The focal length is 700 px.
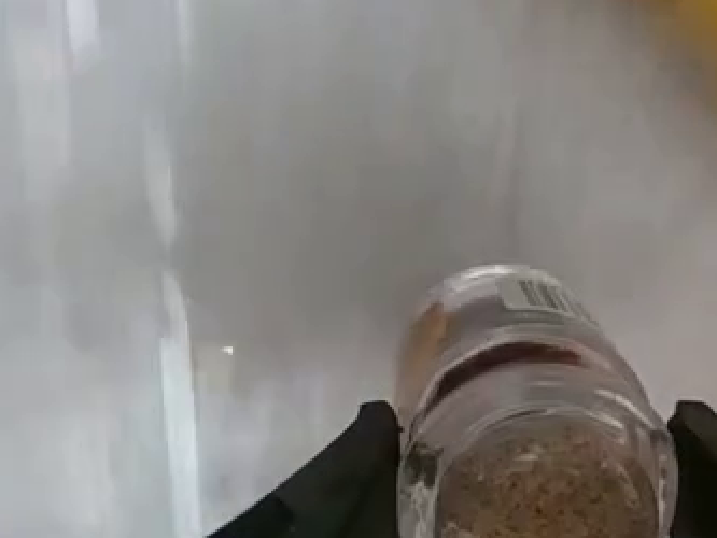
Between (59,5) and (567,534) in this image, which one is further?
(59,5)

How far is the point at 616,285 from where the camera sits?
6.31 inches

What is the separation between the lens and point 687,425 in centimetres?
8.7

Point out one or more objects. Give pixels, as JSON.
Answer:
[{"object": "small glass spice jar", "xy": [530, 474]}]

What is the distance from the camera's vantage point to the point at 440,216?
6.01 inches

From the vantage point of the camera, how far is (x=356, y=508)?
0.233 feet

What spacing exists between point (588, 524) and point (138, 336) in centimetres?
10.2

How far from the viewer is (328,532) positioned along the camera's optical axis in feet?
0.215

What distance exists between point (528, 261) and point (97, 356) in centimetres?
9.4

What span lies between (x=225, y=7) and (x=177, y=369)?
2.87 inches

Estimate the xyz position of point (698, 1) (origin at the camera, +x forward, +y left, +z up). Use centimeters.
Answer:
(12.1, -6.2, 4.9)

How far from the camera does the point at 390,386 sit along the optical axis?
0.524ft

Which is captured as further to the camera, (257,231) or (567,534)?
(257,231)

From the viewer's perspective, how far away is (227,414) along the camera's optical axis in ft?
0.515

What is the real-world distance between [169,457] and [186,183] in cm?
5.9

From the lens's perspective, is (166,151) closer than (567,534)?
No

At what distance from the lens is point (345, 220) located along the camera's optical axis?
15.1cm

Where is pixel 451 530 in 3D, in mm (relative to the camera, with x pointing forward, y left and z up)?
(82, -11, -32)
